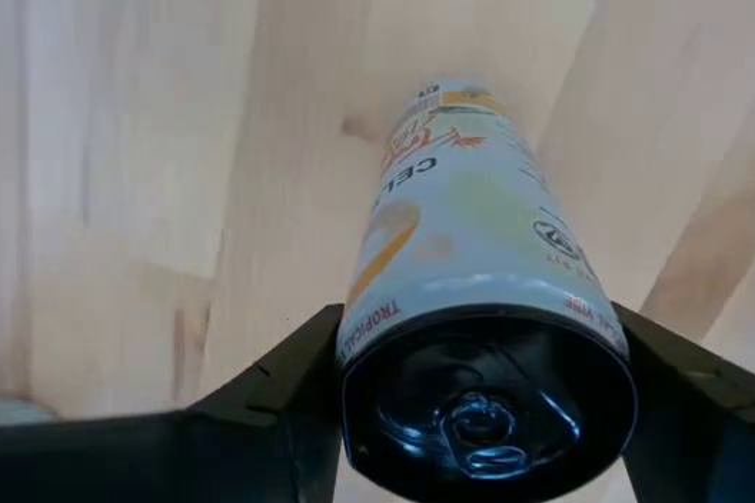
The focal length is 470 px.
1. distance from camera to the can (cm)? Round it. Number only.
8
